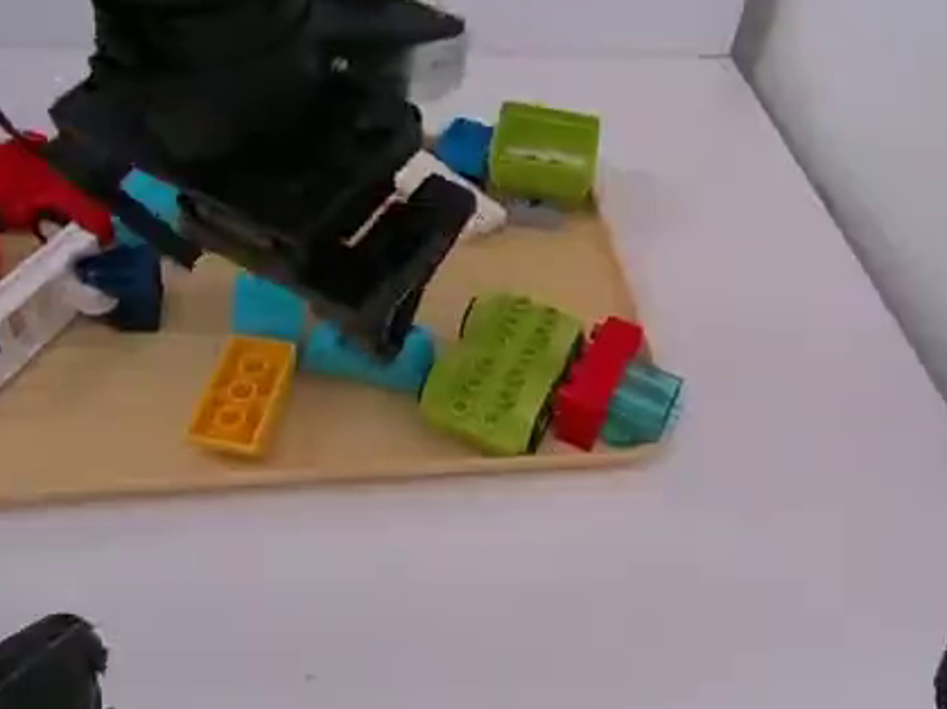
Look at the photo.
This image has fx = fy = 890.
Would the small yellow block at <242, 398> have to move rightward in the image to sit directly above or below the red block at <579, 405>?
Yes.
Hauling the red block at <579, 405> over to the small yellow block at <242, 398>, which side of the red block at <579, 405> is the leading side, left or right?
Left.
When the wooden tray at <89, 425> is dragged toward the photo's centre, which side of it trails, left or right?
Left.
